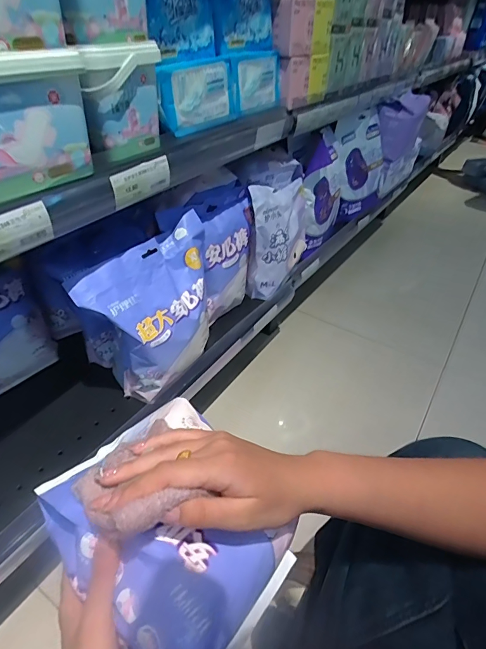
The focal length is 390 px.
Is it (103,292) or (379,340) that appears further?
(379,340)

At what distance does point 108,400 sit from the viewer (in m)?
0.606

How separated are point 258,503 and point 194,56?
0.563m

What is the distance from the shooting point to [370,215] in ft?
3.972

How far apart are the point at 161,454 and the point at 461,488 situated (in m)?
0.243

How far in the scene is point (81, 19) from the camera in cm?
37.4

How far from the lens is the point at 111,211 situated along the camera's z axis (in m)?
0.445

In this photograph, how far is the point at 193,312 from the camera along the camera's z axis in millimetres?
581

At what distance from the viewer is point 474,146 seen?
6.654 feet

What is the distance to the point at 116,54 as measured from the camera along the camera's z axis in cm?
39.8

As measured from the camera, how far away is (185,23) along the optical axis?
508 mm

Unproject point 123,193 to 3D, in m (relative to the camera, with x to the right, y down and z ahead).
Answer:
(-0.137, -0.149, 0.444)

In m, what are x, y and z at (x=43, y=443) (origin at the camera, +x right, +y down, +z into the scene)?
(-0.284, 0.169, 0.545)

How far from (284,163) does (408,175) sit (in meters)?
0.753

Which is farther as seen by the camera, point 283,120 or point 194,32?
point 283,120

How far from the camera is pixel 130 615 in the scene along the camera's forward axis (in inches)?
10.12

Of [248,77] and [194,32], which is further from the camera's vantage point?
[248,77]

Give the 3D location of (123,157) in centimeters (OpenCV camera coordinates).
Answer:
(-13.9, -19.4, 45.4)

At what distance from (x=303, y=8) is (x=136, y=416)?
2.350ft

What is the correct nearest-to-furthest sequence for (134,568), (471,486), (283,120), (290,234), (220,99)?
(134,568) → (471,486) → (220,99) → (283,120) → (290,234)

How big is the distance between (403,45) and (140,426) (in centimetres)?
173.0

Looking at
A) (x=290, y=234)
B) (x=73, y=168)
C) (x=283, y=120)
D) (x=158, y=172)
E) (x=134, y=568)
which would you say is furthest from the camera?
(x=290, y=234)

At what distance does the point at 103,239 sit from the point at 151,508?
46.4cm
